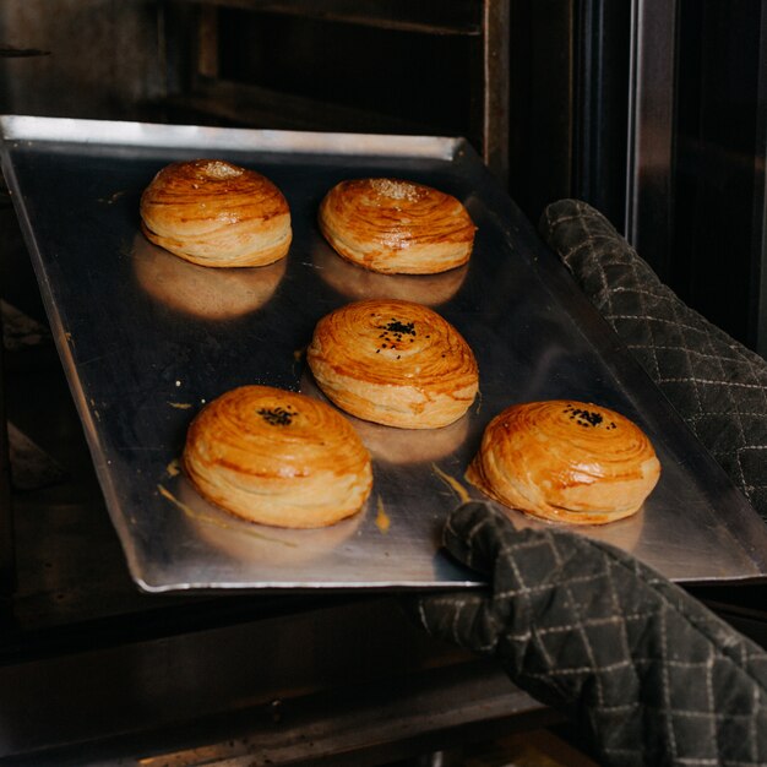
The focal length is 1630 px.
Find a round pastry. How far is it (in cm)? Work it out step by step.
Pixel: (566, 461)
Edge pixels: (478, 453), (659, 471)
Apparent span = √((659 − 478)² + (471 − 453)²) = 182 px
Actual span ≈ 10.5 cm
Distance = focal length × actual span ÷ apparent span = 1630 × 10.5 ÷ 182 = 94.0 cm
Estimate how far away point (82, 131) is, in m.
1.132
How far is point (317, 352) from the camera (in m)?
0.990
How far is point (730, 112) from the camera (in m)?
1.097
